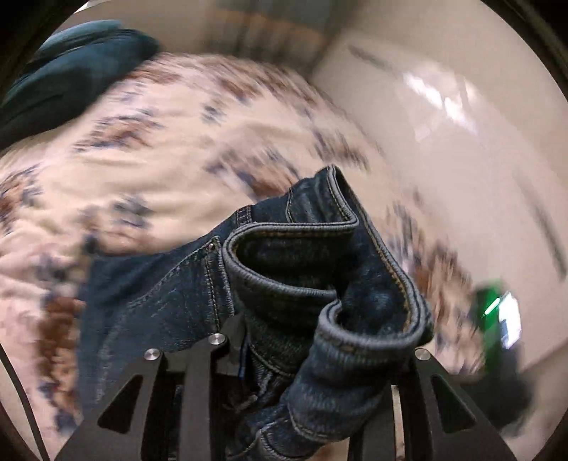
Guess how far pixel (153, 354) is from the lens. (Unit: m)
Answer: From the lens, pixel (153, 354) is about 0.061 m away.
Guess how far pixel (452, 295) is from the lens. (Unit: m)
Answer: From the lens, pixel (452, 295) is about 0.474 m away.
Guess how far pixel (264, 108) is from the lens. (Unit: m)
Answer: From the lens, pixel (264, 108) is about 0.643 m away.
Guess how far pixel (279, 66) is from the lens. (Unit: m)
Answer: From the lens, pixel (279, 66) is about 1.142 m away.
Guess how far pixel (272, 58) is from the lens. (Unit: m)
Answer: From the lens, pixel (272, 58) is about 1.090 m away.
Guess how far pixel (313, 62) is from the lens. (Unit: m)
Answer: From the lens, pixel (313, 62) is about 1.109 m away.
